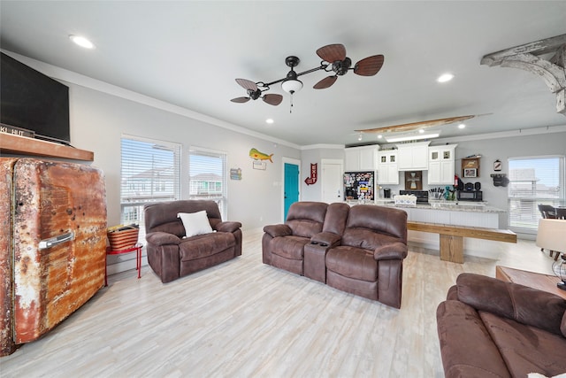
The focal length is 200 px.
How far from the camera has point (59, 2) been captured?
1.56 metres

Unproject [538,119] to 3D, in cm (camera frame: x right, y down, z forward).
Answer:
(512, -140, 402)

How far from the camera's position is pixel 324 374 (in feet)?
4.55

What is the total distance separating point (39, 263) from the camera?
1.60 m

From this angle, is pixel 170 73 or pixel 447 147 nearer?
pixel 170 73

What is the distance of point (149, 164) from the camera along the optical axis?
3.33 meters

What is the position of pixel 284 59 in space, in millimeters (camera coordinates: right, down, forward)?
(15, -1426, 2211)

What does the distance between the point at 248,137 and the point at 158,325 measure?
4107mm

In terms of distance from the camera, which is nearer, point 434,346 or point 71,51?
point 434,346

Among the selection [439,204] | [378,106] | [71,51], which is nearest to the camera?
[71,51]

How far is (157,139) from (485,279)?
4.36 meters

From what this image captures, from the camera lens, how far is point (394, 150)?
5.81m

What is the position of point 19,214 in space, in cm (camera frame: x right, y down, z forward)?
(-204, 20, 154)

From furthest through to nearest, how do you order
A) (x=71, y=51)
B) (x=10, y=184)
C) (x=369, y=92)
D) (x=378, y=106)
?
(x=378, y=106), (x=369, y=92), (x=71, y=51), (x=10, y=184)

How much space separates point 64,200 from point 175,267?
53.6 inches

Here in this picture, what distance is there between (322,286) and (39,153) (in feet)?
10.8

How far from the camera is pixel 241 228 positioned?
4.90m

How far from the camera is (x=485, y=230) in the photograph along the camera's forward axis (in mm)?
3223

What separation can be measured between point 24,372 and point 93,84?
3103 millimetres

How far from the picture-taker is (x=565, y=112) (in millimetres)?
1826

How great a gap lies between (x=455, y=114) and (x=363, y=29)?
130 inches

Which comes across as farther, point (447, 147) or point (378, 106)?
point (447, 147)

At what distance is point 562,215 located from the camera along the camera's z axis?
3.62 meters
